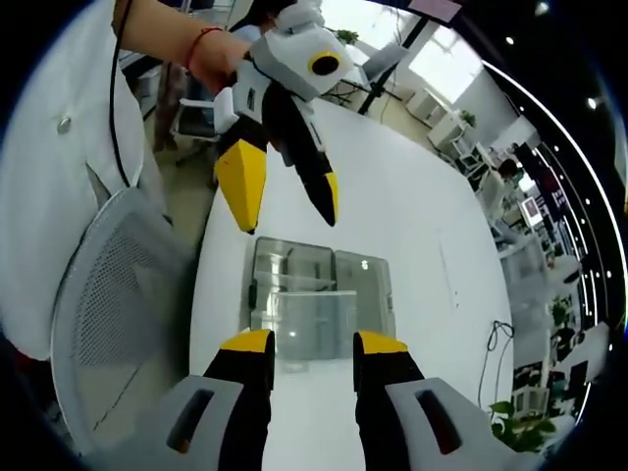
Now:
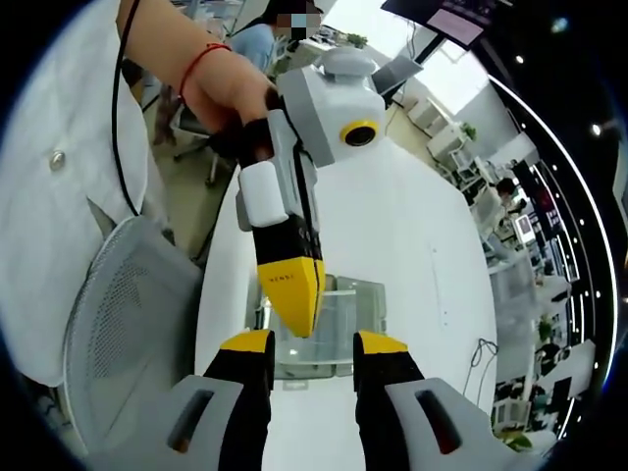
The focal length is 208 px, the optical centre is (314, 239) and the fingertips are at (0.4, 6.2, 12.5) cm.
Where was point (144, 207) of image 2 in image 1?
[140, 187]
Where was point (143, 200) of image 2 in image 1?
[139, 180]
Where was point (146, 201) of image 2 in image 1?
[142, 182]
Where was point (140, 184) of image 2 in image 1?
[136, 164]
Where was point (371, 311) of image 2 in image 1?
[376, 286]
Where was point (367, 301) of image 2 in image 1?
[370, 277]
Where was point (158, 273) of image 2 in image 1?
[152, 247]
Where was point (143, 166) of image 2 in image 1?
[139, 147]
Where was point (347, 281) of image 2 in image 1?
[346, 254]
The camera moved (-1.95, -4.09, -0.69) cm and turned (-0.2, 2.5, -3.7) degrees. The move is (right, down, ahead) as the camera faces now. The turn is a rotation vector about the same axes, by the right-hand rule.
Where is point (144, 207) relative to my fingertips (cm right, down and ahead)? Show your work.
Same point in image 1: (140, 187)
Lens distortion: too large to triangulate
Estimated depth ≈ 19.9 cm
Right of the camera ≈ -21.9 cm
Down from the camera ≈ -4.2 cm
From the fingertips = (right, down, depth) − fingertips = (-21.9, -4.2, 19.9) − (0.4, 6.2, 12.5) = (-22.3, -10.4, 7.4) cm
Would closing now pinch that exact spot? no
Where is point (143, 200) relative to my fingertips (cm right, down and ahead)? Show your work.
Same point in image 1: (139, 180)
Lens distortion: too large to triangulate
Estimated depth ≈ 18.9 cm
Right of the camera ≈ -21.2 cm
Down from the camera ≈ -4.9 cm
From the fingertips = (right, down, depth) − fingertips = (-21.2, -4.9, 18.9) − (0.4, 6.2, 12.5) = (-21.6, -11.1, 6.4) cm
Would closing now pinch that exact spot? no
